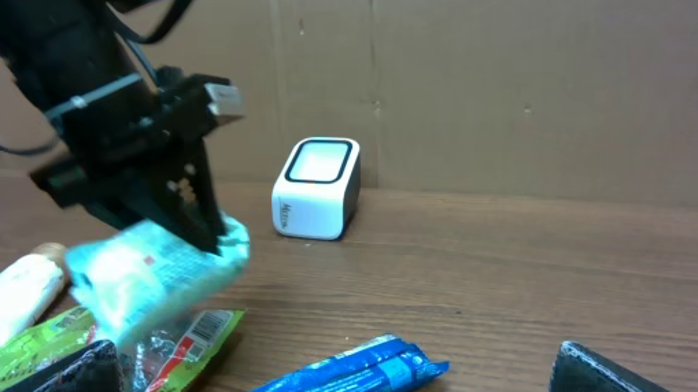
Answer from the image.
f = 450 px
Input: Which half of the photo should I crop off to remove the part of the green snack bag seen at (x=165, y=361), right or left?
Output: Left.
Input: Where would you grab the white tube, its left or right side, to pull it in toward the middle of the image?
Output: Right.
